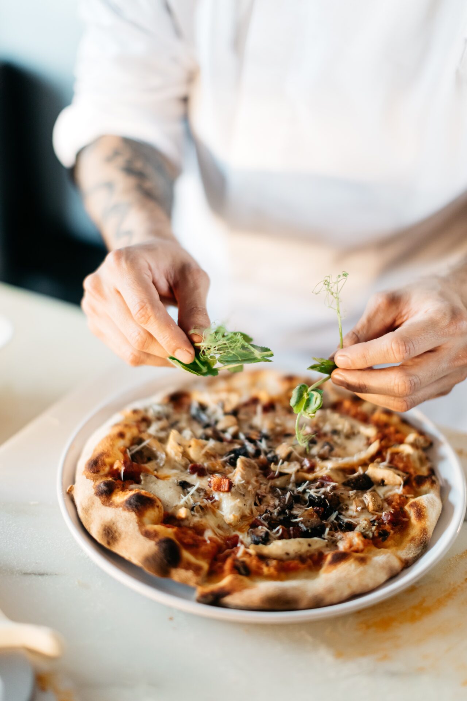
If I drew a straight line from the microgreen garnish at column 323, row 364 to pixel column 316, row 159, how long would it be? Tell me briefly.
293 millimetres

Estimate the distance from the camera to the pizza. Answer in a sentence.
That's 720 millimetres.

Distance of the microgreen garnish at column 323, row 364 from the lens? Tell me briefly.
Maybe 716 millimetres.

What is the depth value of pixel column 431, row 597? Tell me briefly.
Somewhere near 663 millimetres.

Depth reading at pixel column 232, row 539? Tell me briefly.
Approximately 682 millimetres.

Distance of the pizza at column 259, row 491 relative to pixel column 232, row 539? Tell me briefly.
About 52 millimetres, straight-line.

